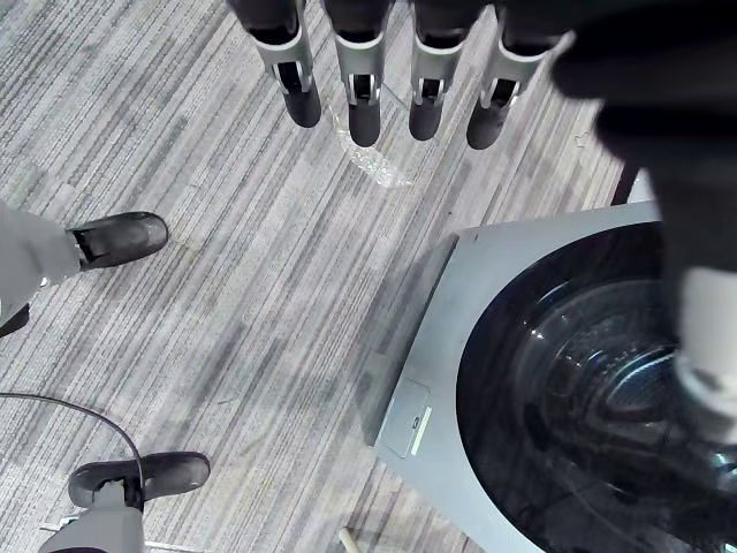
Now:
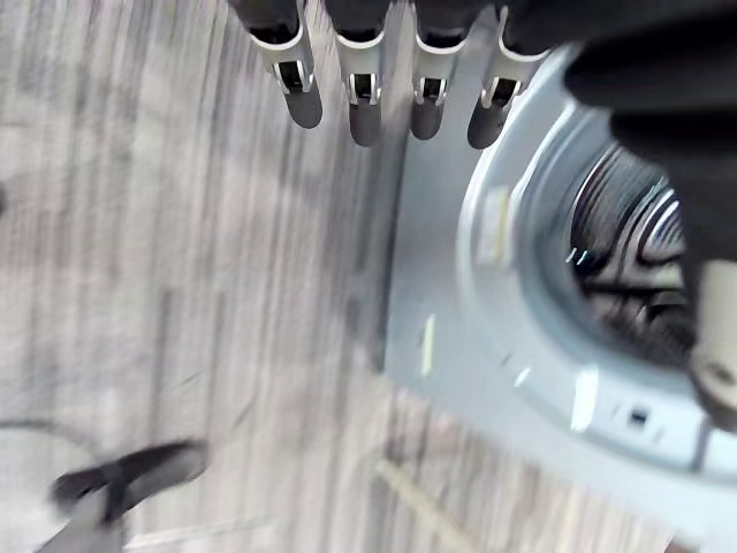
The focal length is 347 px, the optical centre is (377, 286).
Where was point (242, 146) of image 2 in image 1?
[329, 240]
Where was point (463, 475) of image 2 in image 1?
out of view
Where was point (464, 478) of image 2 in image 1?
out of view
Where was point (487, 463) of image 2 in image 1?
out of view
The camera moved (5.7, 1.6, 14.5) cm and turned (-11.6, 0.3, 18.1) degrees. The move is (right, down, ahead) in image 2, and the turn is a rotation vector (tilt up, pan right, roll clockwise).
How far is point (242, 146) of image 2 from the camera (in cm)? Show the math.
Match in image 1: (329, 240)
Lens distortion: small
With the camera's turn undone = (329, 240) rotated by (11.6, -0.3, -18.1) degrees = (301, 185)
Disparity in x = 301 − 242 = 59 px
Pixels from centre = 301 − 377 = -76 px
Depth = (focal length × move right − pixels from centre × move ahead) / disparity = (347 × 5.7 − (-76) × 14.5) / 59 = (1977.9 − (-1102)) / 59 = 3079.9 / 59 = 52.2 cm
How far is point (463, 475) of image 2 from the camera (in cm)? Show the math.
Match in image 1: out of view, so can't triangulate
Depth ≈ 77.3 cm
